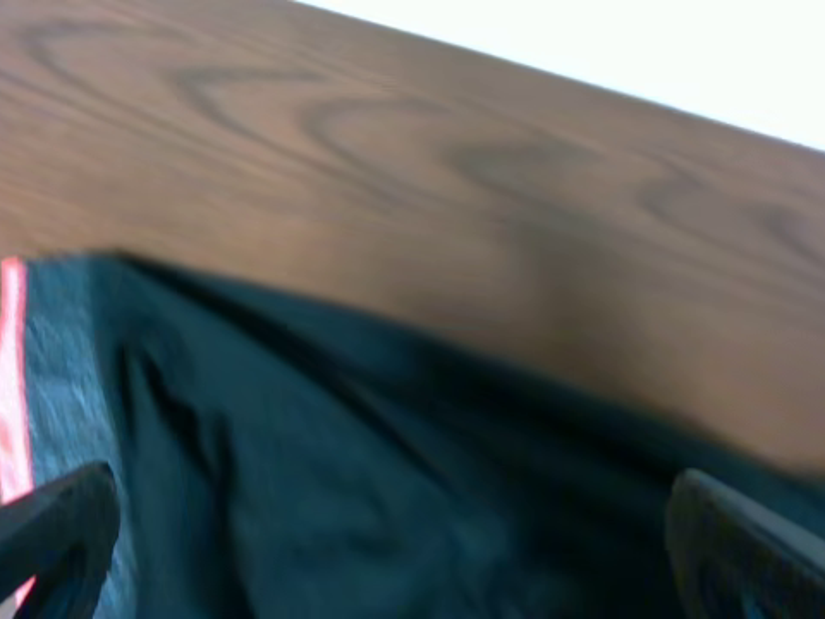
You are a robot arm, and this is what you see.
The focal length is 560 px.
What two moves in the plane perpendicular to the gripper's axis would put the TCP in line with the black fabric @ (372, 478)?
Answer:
1.2 cm left, 13.6 cm down.
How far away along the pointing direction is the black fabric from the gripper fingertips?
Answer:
16.2 cm.
